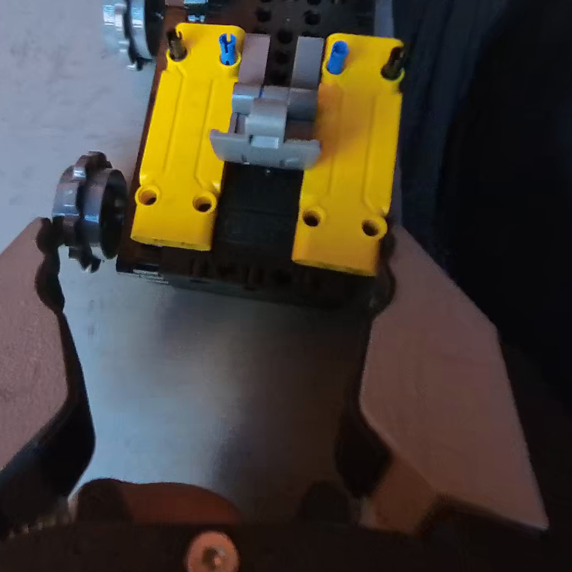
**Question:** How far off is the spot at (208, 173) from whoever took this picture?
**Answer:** 0.121 metres

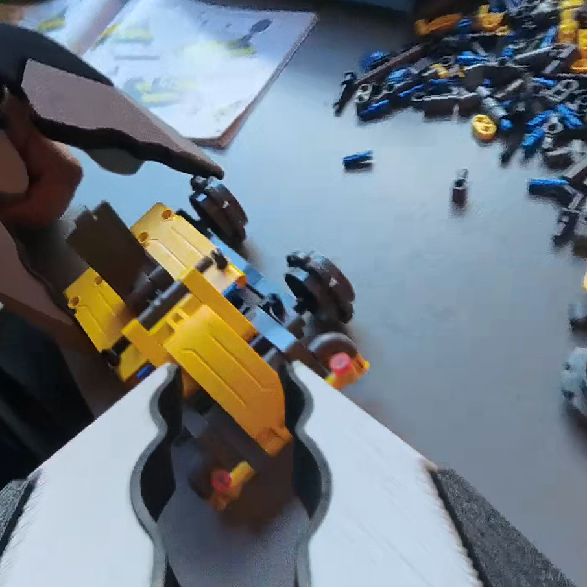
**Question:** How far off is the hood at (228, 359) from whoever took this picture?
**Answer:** 0.200 metres

